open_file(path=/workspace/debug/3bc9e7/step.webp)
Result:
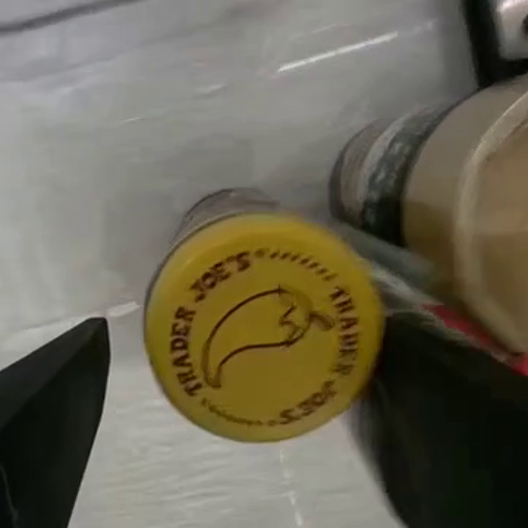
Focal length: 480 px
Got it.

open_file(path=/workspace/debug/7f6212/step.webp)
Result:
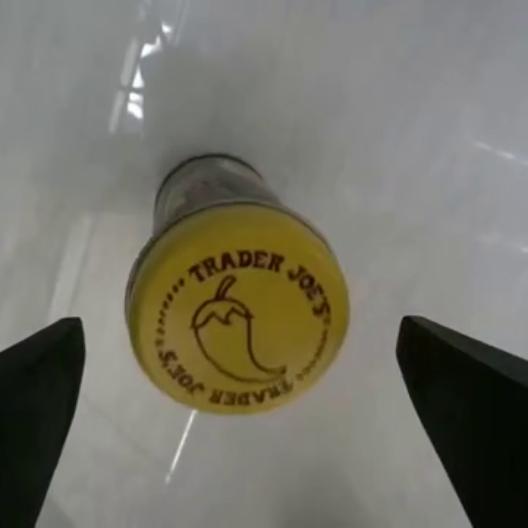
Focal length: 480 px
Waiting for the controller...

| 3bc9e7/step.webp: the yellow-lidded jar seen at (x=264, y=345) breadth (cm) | 5 |
